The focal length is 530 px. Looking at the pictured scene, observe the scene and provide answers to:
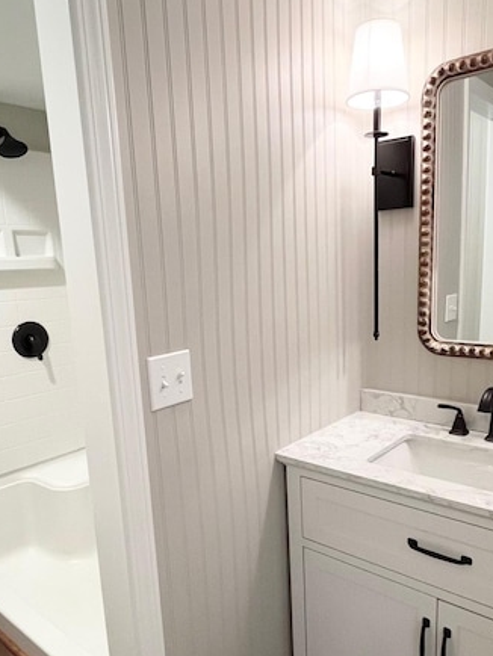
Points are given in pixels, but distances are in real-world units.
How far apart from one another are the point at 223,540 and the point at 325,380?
0.61 metres

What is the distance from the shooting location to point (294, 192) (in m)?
1.51

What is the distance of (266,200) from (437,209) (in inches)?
22.6

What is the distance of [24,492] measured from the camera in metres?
2.59

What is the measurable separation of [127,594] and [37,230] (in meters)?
2.02

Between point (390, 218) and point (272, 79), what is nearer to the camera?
point (272, 79)

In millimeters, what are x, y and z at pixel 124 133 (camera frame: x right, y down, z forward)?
(-230, -366, 1064)

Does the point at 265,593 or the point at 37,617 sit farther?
the point at 37,617

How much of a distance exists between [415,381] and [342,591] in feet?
2.31

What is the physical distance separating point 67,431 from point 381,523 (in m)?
1.99

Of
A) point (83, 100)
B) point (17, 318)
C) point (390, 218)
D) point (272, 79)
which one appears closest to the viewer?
point (83, 100)

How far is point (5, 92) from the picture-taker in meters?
2.44

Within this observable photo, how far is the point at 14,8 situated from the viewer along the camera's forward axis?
5.30 ft

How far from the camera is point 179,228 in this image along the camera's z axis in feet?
3.87

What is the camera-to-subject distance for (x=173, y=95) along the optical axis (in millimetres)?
1155

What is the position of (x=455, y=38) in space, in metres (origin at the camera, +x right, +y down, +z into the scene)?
(0.60, -0.81, 1.55)

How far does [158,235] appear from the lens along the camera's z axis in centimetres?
114

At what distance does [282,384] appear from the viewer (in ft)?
4.93

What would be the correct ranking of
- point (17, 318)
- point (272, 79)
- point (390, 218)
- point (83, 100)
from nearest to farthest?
point (83, 100) → point (272, 79) → point (390, 218) → point (17, 318)

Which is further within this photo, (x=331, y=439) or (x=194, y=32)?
(x=331, y=439)

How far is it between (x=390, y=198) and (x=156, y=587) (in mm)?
1304

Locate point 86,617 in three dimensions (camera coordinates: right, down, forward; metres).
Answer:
(-0.65, 1.19, 2.10)

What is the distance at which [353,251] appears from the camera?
70.2 inches
